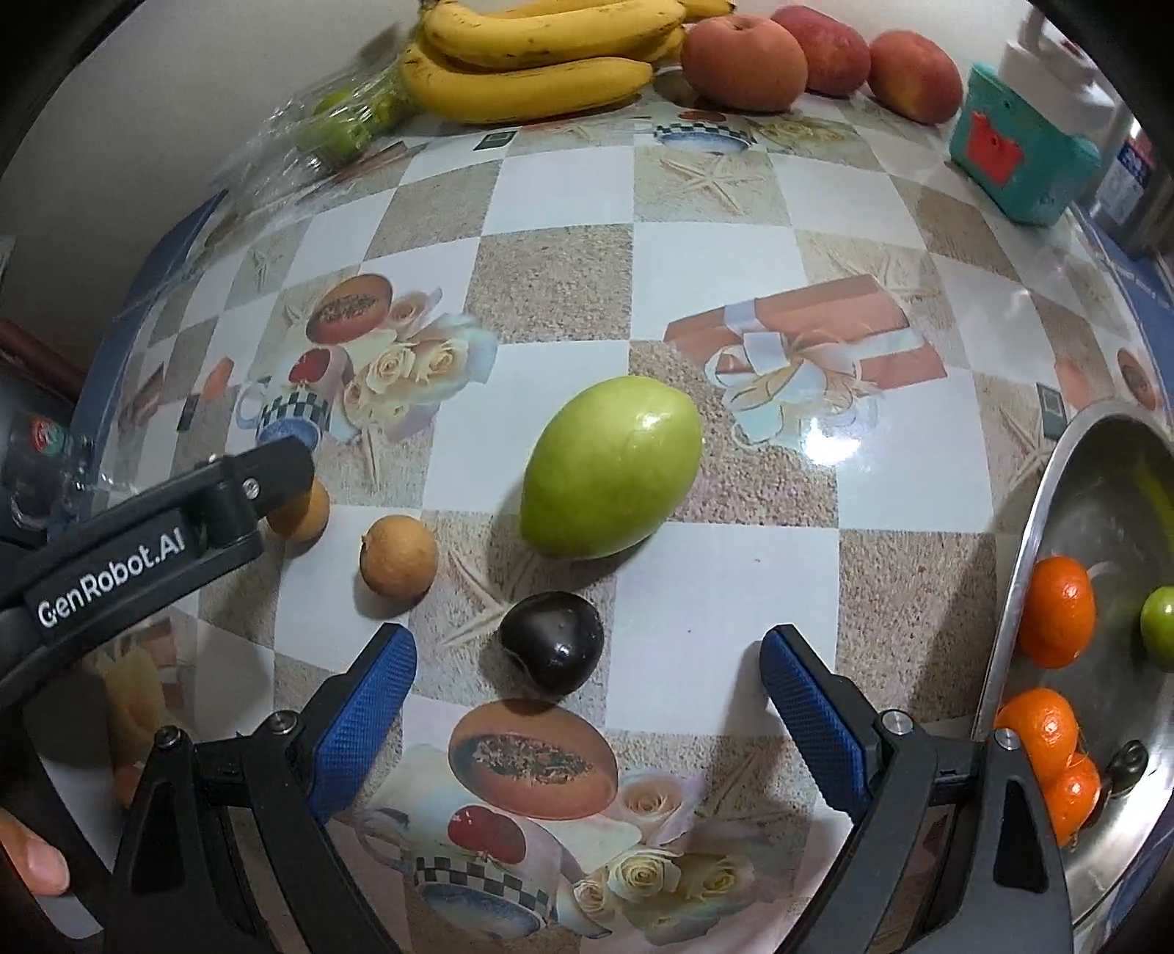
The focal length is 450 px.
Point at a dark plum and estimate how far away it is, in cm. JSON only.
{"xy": [552, 654], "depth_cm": 10.7}
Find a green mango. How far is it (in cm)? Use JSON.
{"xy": [611, 468], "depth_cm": 10.0}
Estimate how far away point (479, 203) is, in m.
0.18
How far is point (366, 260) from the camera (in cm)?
18.4
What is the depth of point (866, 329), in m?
0.13
